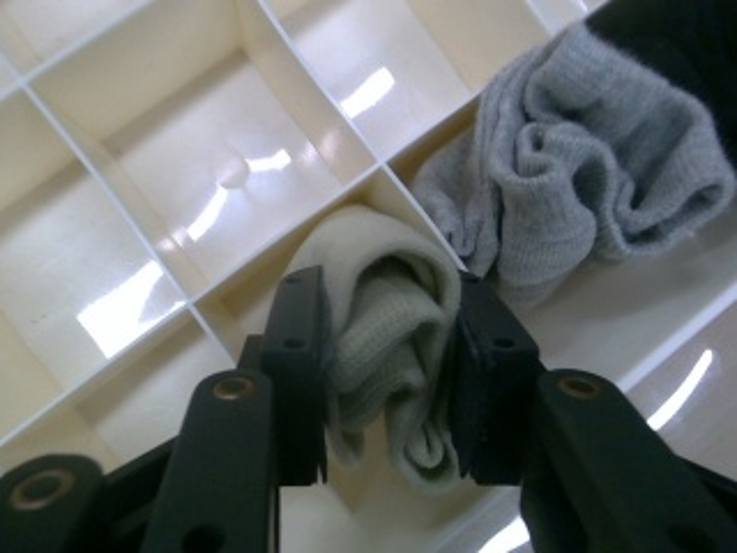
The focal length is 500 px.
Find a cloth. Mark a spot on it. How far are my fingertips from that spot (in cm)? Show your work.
Where the fingertips would meet: pixel (375, 309), depth ≈ 11.4 cm
Cloth: pixel (602, 176), depth ≈ 10.7 cm
Ahead = object depth - fingertip depth = 10.7 - 11.4 = -0.7 cm
Right of the fingertips ≈ 4.9 cm
Down from the fingertips ≈ -2.9 cm
Straight-line distance = √(ahead² + right² + down²) = √((-0.7)² + 4.9² + (-2.9)²) = 5.7 cm
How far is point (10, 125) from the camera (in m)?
0.122
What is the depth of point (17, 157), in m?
0.136
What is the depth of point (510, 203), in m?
0.108
